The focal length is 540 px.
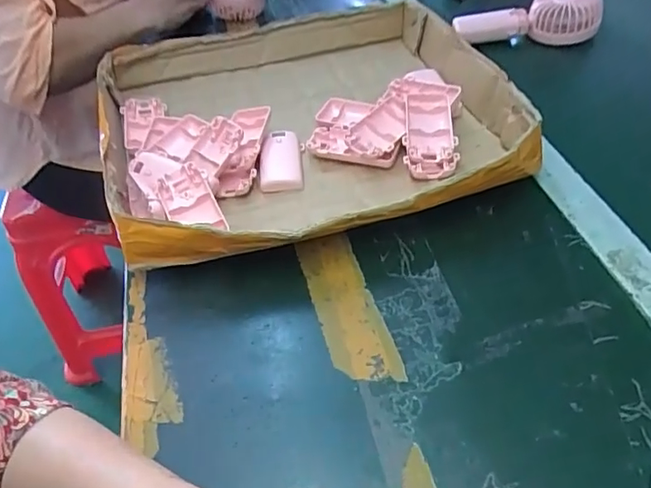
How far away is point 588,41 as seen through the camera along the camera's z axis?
0.769 m

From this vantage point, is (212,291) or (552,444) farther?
(212,291)

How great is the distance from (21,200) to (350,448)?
91.3cm

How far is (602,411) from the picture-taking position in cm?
36.3

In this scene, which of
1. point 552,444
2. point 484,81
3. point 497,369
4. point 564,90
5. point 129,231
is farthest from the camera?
point 564,90

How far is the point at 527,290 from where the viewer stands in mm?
443

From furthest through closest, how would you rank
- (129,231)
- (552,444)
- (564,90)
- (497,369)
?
(564,90) → (129,231) → (497,369) → (552,444)

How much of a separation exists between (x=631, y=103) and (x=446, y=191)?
0.412 metres

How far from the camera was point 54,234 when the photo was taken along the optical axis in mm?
1045

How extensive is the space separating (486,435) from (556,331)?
0.357 feet

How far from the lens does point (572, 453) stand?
0.342m

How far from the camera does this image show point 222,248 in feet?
1.448

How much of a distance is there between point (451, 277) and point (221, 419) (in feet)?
0.729

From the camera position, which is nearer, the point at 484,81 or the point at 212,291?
the point at 212,291

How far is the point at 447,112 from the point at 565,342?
28.0 centimetres

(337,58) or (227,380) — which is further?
(337,58)

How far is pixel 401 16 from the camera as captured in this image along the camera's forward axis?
0.761 meters

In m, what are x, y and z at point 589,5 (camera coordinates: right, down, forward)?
(0.342, -0.307, 0.740)

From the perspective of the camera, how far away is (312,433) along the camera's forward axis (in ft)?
1.180

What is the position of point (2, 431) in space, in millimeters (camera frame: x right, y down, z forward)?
(-175, 102, 277)

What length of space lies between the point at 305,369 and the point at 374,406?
6.0cm

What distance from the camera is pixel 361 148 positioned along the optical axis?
571 mm

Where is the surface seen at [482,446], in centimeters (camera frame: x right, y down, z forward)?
(10.3, 13.4, 34.8)
